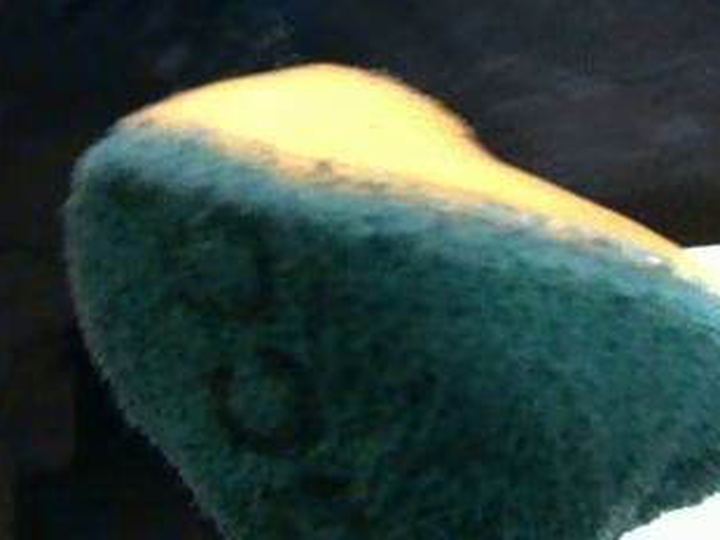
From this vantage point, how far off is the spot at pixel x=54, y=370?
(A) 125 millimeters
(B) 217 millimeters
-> (A)
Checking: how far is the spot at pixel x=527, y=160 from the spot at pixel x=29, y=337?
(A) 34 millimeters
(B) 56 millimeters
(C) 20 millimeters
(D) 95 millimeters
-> (D)
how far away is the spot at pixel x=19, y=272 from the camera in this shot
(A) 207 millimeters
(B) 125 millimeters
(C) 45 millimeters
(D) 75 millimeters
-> (B)
